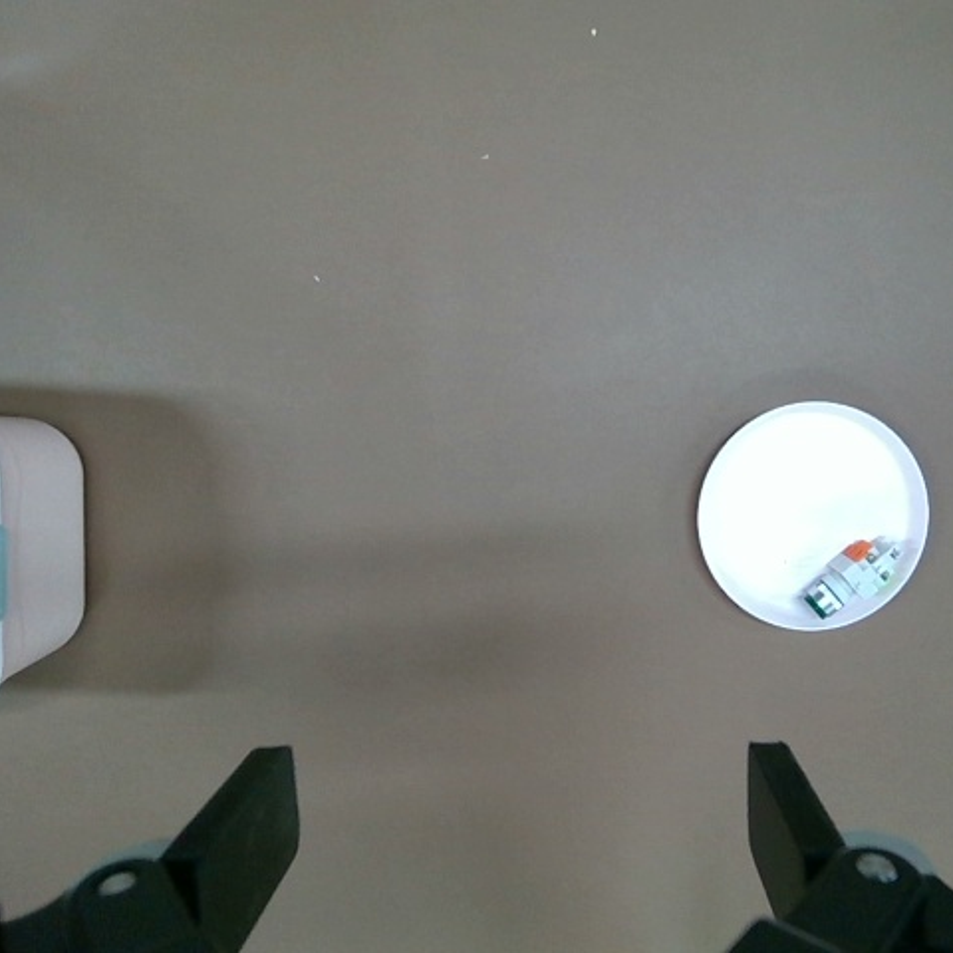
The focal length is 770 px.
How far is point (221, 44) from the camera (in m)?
0.609
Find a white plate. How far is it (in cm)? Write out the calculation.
Position in the image: (813, 477)
Edge pixels: (697, 517), (928, 517)
Apparent size = 928 - 697 = 231 px
Actual size ≈ 18.5 cm
Distance = focal length * actual size / apparent size = 770 * 18.5 / 231 = 61.7 cm
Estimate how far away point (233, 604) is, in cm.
65.0
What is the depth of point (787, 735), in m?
0.649
